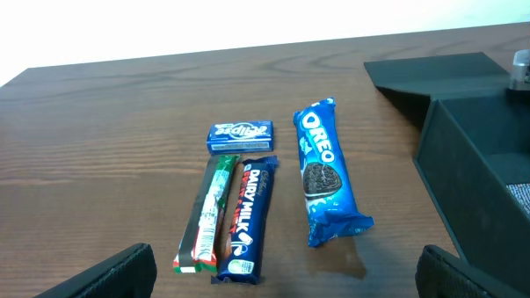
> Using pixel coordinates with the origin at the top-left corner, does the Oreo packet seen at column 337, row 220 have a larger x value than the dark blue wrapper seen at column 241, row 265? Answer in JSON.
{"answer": "yes"}
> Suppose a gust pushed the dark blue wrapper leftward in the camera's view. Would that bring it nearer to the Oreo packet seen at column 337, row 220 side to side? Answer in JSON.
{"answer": "no"}
